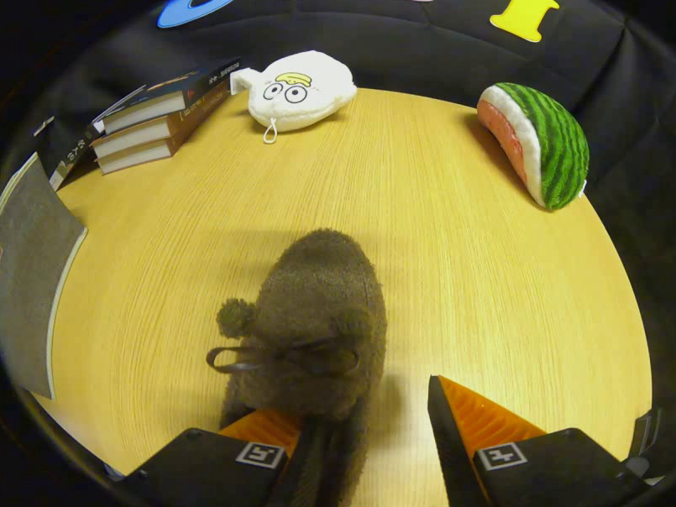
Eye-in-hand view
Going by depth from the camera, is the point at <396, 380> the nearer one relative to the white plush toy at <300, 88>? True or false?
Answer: true
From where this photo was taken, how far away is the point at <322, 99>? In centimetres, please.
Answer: Estimated at 32.9 cm.
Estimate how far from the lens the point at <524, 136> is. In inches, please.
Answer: That's 9.6 in.
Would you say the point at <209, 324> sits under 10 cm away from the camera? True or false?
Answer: false
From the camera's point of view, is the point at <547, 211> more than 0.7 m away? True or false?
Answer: false
